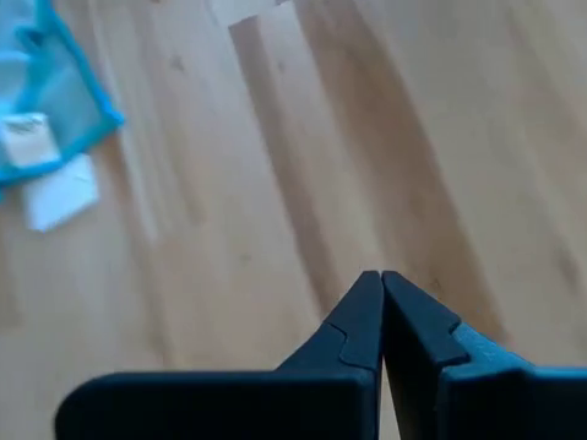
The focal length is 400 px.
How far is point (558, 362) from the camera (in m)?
0.192
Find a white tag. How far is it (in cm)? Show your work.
Pixel: (27, 137)
Edge pixels: (22, 115), (34, 164)
Apparent span = sqrt((34 - 22)**2 + (164 - 115)**2) = 50 px
Real span ~ 3.2 cm
Depth = focal length * real span / apparent span = 400 * 3.2 / 50 = 25.6 cm
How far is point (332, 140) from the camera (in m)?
0.226
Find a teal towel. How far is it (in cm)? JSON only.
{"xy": [18, 72], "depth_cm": 25.0}
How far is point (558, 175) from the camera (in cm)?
20.4
